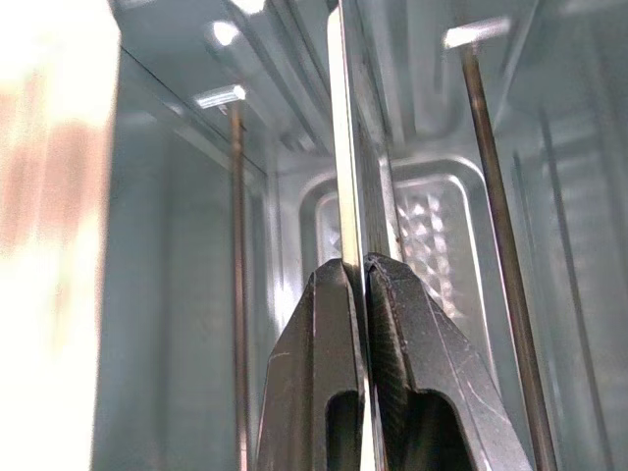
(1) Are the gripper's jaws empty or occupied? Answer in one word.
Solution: Occupied
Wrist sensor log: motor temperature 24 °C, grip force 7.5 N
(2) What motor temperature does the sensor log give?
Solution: 24 °C
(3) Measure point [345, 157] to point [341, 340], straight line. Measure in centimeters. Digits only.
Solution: 5
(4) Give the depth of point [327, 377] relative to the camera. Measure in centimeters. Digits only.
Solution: 6
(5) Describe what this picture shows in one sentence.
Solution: A black gripper holds a thin flat piece edge-on inside a shiny metal compartment with a rod on either side.
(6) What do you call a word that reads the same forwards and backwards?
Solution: A palindrome
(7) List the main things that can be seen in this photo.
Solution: Black gripper jaws, a thin flat panel, two rods, metal walls
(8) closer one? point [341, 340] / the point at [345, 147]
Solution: point [341, 340]
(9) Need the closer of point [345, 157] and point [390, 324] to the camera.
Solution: point [390, 324]
